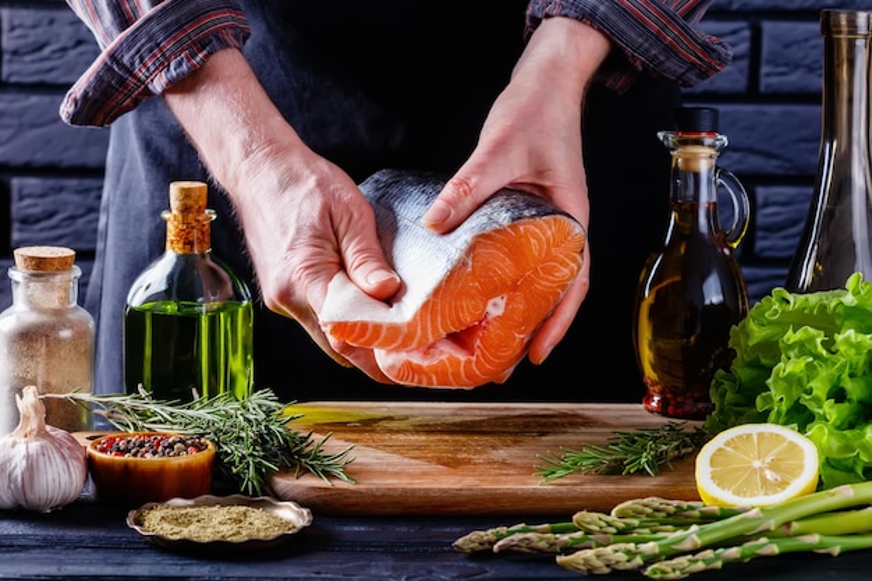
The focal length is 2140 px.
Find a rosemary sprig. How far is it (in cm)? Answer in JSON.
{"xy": [230, 431], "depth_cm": 123.9}
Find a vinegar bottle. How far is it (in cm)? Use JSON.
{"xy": [691, 275], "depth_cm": 131.8}
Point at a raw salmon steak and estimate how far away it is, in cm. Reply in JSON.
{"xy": [457, 284], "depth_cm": 120.5}
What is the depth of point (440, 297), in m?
1.207
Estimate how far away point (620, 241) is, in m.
1.541
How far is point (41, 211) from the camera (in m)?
1.714
